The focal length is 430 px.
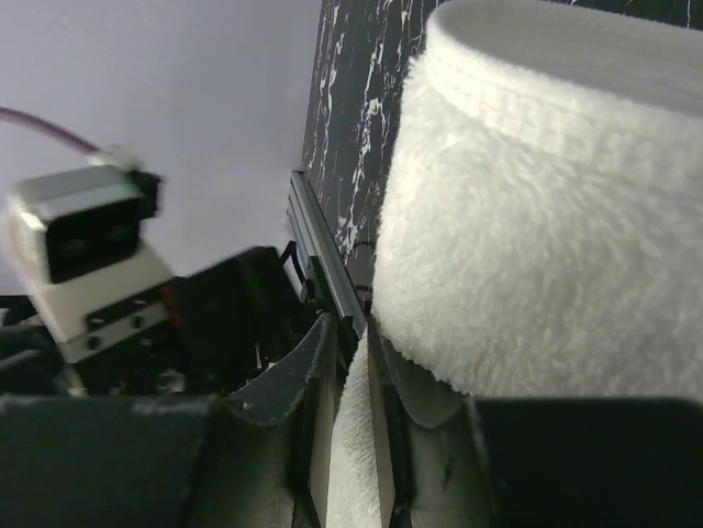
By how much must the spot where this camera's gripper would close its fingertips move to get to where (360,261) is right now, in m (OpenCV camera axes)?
(0.006, -0.026, 0.235)

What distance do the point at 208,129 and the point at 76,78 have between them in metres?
0.164

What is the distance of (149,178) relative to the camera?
0.616 ft

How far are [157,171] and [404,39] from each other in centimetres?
46.3

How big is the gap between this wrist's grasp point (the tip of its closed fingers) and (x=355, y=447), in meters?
0.040

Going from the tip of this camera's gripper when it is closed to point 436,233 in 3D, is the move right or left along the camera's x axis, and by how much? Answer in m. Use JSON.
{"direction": "right", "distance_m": 0.022}

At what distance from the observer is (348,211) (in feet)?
1.361

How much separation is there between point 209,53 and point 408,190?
547 millimetres

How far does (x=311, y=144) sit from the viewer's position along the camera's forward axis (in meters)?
0.561

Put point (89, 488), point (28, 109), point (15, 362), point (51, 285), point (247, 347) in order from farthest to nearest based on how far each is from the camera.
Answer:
point (28, 109) > point (15, 362) > point (247, 347) > point (51, 285) > point (89, 488)

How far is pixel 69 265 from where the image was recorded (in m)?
0.175

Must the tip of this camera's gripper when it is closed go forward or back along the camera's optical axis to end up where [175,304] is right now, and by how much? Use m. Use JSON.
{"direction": "forward", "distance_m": 0.047}

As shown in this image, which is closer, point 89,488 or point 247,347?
point 89,488

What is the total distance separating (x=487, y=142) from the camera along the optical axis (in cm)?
10.2

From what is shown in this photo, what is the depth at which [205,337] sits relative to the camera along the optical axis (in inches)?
7.98

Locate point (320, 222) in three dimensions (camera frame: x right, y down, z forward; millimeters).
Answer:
(-43, -56, 522)

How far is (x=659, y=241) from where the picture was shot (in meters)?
0.079

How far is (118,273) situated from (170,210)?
51.7cm

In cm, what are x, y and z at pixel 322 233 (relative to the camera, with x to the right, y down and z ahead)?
(-3.9, -4.1, 50.8)

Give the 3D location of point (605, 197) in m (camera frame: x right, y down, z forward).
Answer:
(0.049, -0.014, 0.084)

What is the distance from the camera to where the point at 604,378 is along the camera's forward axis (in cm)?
8.4

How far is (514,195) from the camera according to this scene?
94mm

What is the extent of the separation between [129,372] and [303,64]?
1.691 ft

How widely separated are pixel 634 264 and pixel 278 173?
2.103 ft

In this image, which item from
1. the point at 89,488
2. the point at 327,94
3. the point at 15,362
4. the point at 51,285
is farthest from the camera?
the point at 327,94

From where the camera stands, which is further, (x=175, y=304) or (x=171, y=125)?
(x=171, y=125)

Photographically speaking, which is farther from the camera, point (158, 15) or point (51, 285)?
point (158, 15)
